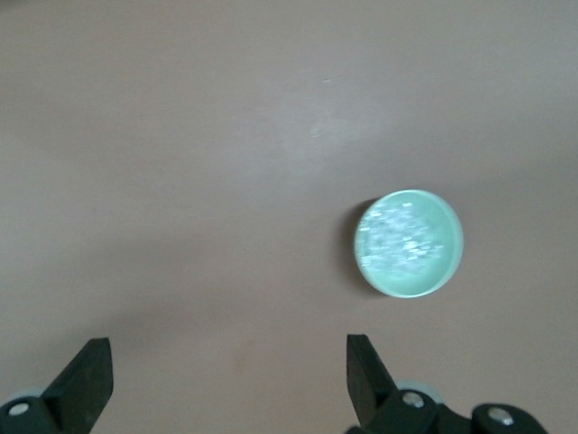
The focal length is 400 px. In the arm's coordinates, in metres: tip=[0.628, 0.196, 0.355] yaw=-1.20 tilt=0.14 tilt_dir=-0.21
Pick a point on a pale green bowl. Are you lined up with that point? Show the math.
Pale green bowl: pixel (392, 281)
Where the gripper would land: (224, 244)
Error right in the image ≈ 0.218 m
Error up in the image ≈ -0.052 m
Image right, in the arm's axes = (cos(yaw), sin(yaw)) = (cos(-1.20), sin(-1.20)) = (0.362, -0.932)
Image up, in the arm's axes = (-sin(yaw), cos(yaw)) = (0.932, 0.362)
Move = error right * image right + error up * image up = 0.218 * (0.362, -0.932) + (-0.052) * (0.932, 0.362) = (0.030, -0.222) m
Target = tip + move = (0.628, 0.196) + (0.030, -0.222) = (0.658, -0.026) m
Distance to move = sqrt(0.030^2 + (-0.222)^2) = 0.224 m
Lined up (within 0.02 m)? 0.224 >= 0.02, so no
